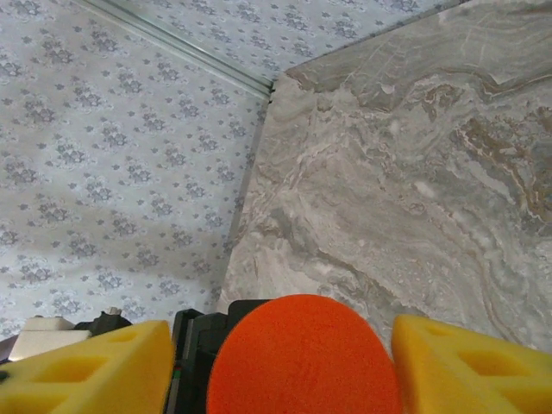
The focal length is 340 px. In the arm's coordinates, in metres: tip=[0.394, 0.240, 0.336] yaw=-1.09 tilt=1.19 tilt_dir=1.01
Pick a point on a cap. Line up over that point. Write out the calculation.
Cap: at (304, 359)
Spot straight below the gripper: (280, 334)
Error right in the image ≈ 0.009 m
Error up in the image ≈ -0.007 m
Image right, in the arm's axes = (cos(yaw), sin(yaw)) = (cos(-1.09), sin(-1.09)) = (0.462, -0.887)
Image up, in the arm's axes = (-sin(yaw), cos(yaw)) = (0.887, 0.462)
Move = error right × image right + error up × image up = 0.009 × (0.462, -0.887) + (-0.007) × (0.887, 0.462) = (-0.002, -0.011) m
New position = tip + move = (0.394, 0.240) + (-0.002, -0.011) = (0.392, 0.229) m
Length of the move = √((-0.002)² + (-0.011)²) = 0.011 m
Lined up before the move (within 0.02 m)? 0.011 < 0.02, so yes
